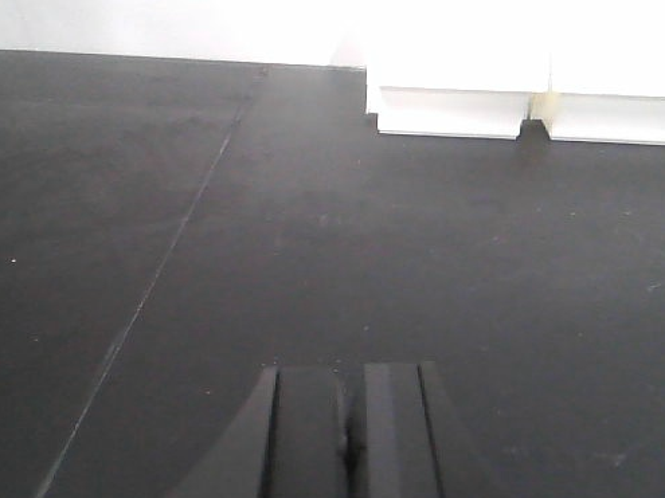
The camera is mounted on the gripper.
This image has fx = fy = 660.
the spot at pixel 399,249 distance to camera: 0.439 m
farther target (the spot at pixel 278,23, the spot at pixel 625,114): the spot at pixel 278,23
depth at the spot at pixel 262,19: 0.779 m
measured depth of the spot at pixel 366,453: 0.090 m
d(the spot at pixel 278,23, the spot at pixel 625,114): 0.403 m
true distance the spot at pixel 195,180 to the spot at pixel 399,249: 0.181 m
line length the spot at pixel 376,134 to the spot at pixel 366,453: 0.537 m
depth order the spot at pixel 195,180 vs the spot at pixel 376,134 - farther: the spot at pixel 376,134
